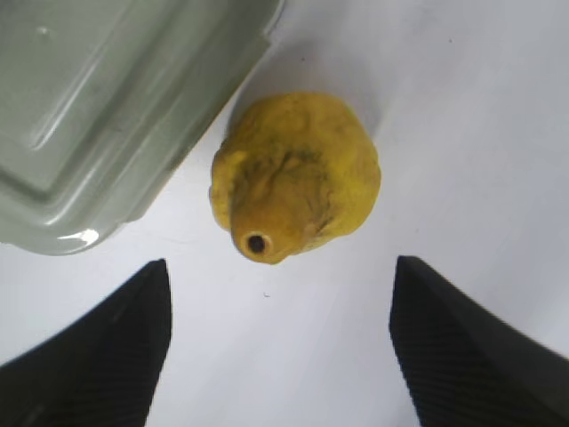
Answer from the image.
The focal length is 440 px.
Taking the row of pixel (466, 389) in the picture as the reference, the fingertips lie above it.
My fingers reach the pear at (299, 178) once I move 1cm to the right, 2cm up and 4cm forward.
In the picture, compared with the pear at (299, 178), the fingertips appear lower.
